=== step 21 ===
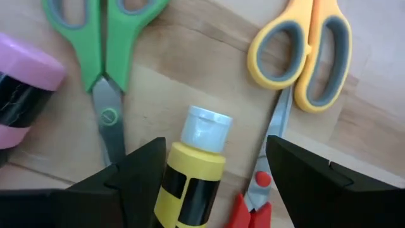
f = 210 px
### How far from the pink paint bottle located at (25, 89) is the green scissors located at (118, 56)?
~48mm

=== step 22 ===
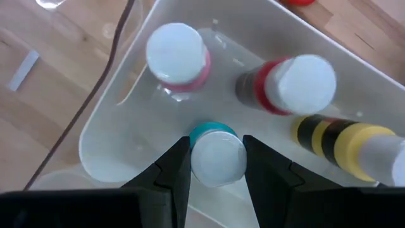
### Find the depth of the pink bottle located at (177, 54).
~88mm

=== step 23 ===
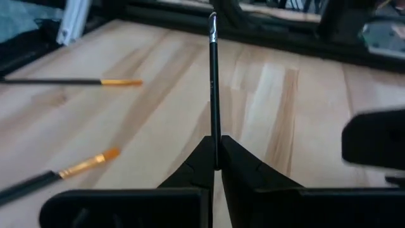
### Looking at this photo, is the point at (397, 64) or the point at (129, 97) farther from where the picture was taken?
The point at (397, 64)

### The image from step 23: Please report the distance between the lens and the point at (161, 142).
~178mm

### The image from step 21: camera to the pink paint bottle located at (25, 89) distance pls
~100mm

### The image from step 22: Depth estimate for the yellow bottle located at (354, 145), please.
~117mm

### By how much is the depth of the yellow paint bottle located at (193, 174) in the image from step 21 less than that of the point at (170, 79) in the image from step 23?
132mm

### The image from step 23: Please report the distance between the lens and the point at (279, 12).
~408mm

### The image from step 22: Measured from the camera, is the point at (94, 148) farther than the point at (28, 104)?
No

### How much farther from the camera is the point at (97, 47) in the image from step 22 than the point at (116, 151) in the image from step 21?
62mm

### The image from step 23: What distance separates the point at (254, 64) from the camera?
~274mm

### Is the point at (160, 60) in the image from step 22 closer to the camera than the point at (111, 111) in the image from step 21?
Yes

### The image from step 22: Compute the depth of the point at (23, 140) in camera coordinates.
~201mm

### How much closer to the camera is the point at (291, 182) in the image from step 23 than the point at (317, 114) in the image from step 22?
122mm

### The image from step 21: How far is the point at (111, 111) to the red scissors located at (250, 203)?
~113mm

